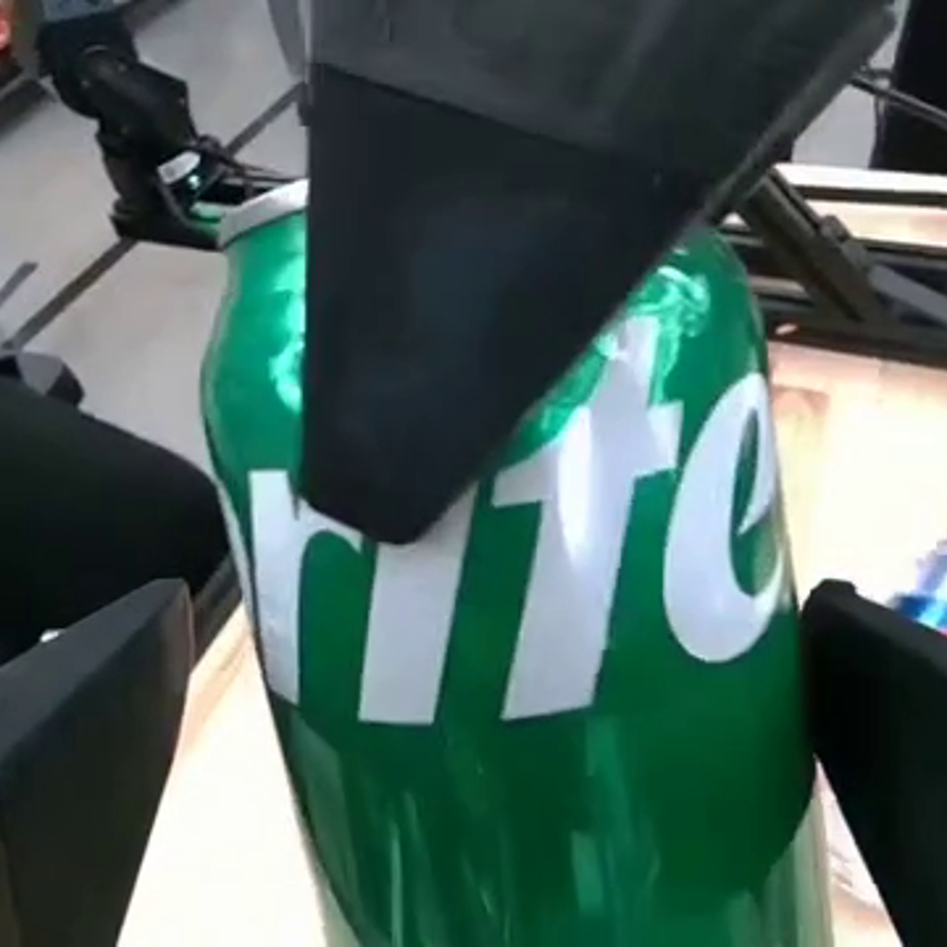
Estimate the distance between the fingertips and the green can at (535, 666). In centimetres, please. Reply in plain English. roughly 3.3cm
